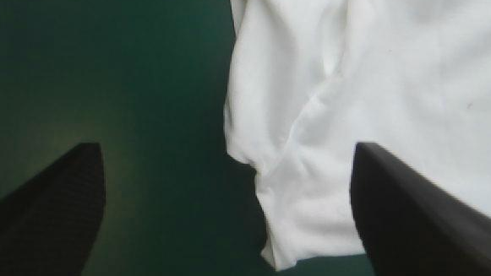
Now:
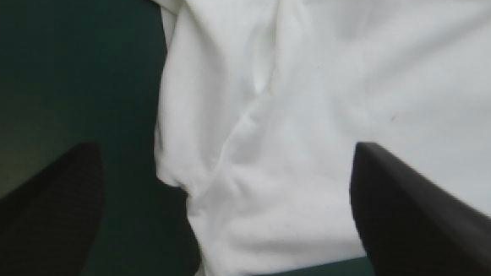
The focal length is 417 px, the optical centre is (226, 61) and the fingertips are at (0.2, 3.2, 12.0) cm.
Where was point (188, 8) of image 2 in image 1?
out of view
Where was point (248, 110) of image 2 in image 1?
[318, 91]
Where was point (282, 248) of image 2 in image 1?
[349, 231]
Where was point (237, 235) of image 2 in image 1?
[304, 215]
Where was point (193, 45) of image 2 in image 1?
[263, 26]
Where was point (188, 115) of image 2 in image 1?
[257, 94]
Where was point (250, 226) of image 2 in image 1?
[317, 207]
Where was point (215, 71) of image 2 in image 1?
[284, 52]
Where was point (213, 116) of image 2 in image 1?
[282, 96]
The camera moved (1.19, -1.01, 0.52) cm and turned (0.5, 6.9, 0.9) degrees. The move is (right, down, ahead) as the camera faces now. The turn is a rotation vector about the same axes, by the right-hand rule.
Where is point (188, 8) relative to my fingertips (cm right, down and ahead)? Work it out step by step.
In image 1: out of view, so can't triangulate
Depth ≈ 27.4 cm
Right of the camera = (x - centre x) × depth / focal length = (188 - 226) × 27.4 / 417 = -2.5 cm
Down from the camera = (y - centre y) × depth / focal length = (8 - 61) × 27.4 / 417 = -3.5 cm
Offset = (right, down, depth) - fingertips = (-2.5, -3.5, 27.4) - (0.2, 3.2, 12.0) = (-2.7, -6.7, 15.4) cm
Would the fingertips close on that exact spot? no
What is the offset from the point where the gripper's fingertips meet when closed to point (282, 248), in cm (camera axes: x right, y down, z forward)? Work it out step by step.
In image 1: (349, 231)
Lens distortion: small
Corrected for the turn = (349, 231) rotated by (-0.5, -6.9, -0.9) degrees = (299, 229)
Shift in y = 229 - 248 = -19 px
Pixels from centre = 229 - 61 = 168 px
Depth = (focal length × move down - pixels from centre × move ahead) / shift = (417 × (-1.01) - 168 × 0.52) / (-19) = (-421.17 - 87.36) / (-19) = -508.53 / (-19) = 26.8 cm
Right of the camera = (x - centre x) × depth / focal length = (282 - 226) × 26.8 / 417 = 3.6 cm
Down from the camera = (y - centre y) × depth / focal length = (248 - 61) × 26.8 / 417 = 12.0 cm
Offset = (right, down, depth) - fingertips = (3.6, 12.0, 26.8) - (0.2, 3.2, 12.0) = (3.4, 8.8, 14.8) cm
Would the fingertips close on that exact spot? no
